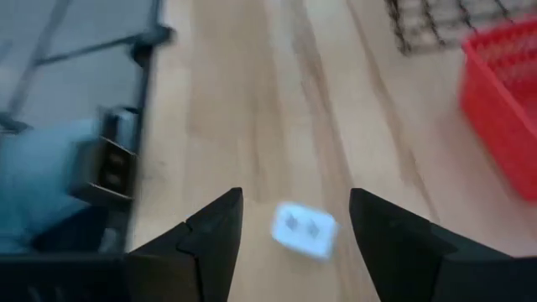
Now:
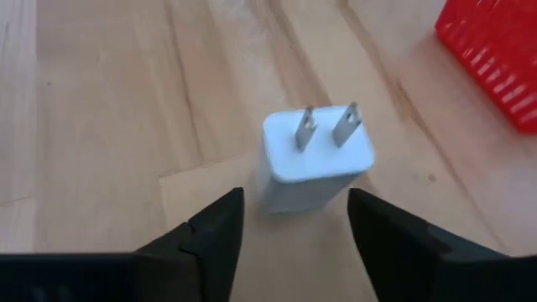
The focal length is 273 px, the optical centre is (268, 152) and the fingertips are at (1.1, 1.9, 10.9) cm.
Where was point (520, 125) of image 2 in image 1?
[524, 194]
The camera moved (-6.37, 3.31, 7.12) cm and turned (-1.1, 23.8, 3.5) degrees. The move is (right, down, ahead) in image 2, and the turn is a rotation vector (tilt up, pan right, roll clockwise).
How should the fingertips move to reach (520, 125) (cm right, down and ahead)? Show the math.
Same point in image 1: (524, 194)
Lens distortion: small
With the camera's turn undone = (524, 194) rotated by (1.1, -23.8, -3.5) degrees = (365, 171)
Shift in x = 365 - 520 = -155 px
Pixels from centre = 365 - 268 = 97 px
Depth = (focal length × move right - pixels from centre × move ahead) / shift = (273 × (-6.37) - 97 × 7.12) / (-155) = (-1739.01 - 690.64) / (-155) = -2429.65 / (-155) = 15.7 cm
Right of the camera ≈ 14.7 cm
Down from the camera ≈ -1.6 cm
From the fingertips = (right, down, depth) - fingertips = (14.7, -1.6, 15.7) - (1.1, 1.9, 10.9) = (13.6, -3.5, 4.8) cm
Between the fingers? no
